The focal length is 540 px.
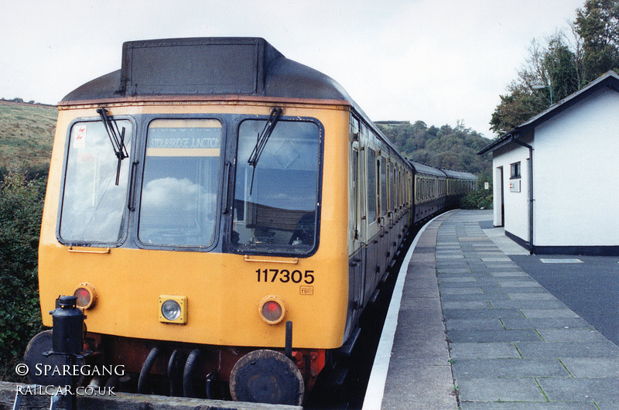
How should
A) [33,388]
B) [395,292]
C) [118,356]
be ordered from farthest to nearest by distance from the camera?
[395,292], [118,356], [33,388]

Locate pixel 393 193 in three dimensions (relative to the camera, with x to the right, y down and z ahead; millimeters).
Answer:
(1544, -206, 9859)

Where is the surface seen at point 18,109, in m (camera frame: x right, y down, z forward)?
(-21.63, -7.12, 39.91)

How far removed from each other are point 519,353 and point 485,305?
2340 mm

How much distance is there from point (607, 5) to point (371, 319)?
42.6 meters

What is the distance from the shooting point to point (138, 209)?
13.1ft

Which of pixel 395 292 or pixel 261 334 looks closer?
pixel 261 334

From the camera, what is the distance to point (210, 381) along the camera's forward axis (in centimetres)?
393

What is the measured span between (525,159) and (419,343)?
9.82m

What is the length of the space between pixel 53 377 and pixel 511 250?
1290 centimetres

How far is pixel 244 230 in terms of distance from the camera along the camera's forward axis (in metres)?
3.92

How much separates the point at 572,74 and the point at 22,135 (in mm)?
32149

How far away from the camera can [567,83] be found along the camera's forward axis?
30328 millimetres

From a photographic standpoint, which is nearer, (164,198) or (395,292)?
(164,198)

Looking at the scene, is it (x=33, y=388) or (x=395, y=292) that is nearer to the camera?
(x=33, y=388)

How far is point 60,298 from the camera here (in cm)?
345

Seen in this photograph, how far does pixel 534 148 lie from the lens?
44.4 feet

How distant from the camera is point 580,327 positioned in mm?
6590

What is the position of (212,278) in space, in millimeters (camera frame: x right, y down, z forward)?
(-705, 536, 3889)

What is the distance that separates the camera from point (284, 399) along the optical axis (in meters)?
3.60

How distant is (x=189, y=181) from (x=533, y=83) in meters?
40.0

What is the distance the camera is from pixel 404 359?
557 cm

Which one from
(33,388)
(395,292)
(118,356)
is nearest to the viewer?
(33,388)
